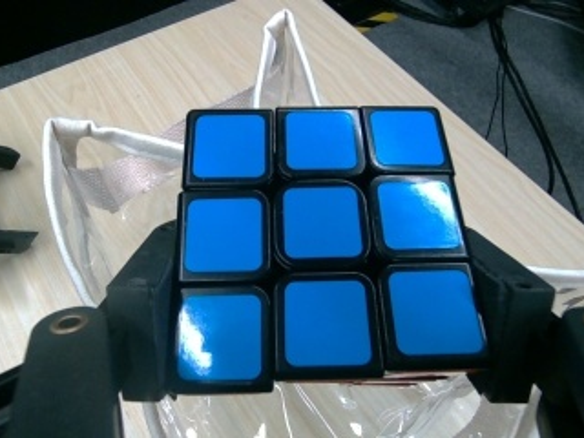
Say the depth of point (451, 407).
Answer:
31.6 centimetres
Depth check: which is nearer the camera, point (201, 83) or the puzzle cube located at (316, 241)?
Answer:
the puzzle cube located at (316, 241)
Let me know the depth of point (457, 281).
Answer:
7.9 centimetres
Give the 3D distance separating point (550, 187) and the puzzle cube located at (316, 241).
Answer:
140.1 centimetres
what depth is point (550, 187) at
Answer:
123.7 centimetres
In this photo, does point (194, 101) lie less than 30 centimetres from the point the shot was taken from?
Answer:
no
